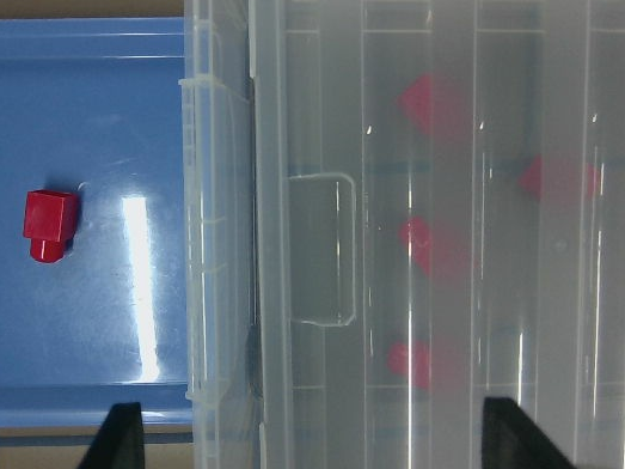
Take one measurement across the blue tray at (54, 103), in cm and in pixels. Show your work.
Physical size ≈ 33.7 cm
Edge pixels: (43, 21), (52, 424)
Apparent size = √((52 − 43)² + (424 − 21)²) = 403 px
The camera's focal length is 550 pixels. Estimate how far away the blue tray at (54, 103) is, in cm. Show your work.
Depth = focal length × physical size / apparent size = 550 × 33.7 / 403 = 46.0 cm
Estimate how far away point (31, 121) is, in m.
0.467
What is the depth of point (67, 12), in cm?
46.1
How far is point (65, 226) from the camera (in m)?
0.457
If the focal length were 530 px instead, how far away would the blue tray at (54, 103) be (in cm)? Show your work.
Depth = focal length × physical size / apparent size = 530 × 33.7 / 403 = 44.3 cm
